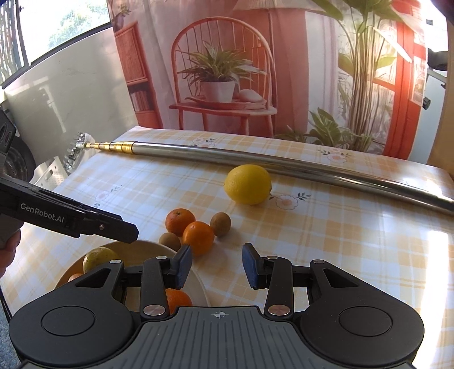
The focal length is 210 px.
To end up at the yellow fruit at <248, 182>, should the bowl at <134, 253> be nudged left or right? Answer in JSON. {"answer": "right"}
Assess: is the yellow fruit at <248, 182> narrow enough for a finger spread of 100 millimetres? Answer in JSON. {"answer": true}
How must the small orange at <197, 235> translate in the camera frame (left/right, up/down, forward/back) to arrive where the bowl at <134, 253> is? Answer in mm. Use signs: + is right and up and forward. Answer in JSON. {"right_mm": -75, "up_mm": -25, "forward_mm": 6}
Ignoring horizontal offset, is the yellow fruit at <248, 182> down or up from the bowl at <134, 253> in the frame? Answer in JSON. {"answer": "up"}
